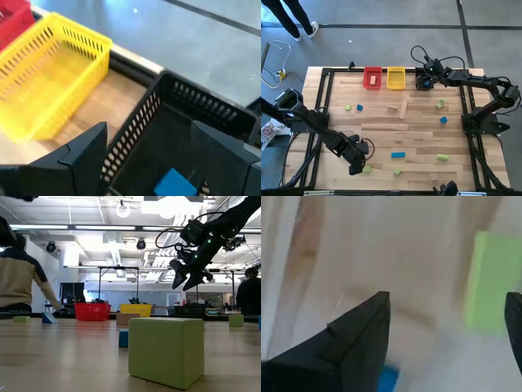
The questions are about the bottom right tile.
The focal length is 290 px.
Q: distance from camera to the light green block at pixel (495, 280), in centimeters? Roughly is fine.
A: Approximately 19 centimeters.
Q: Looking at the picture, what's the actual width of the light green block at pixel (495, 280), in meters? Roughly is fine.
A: Looks like 0.03 meters.
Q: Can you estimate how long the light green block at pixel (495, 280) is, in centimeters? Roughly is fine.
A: Approximately 7 centimeters.
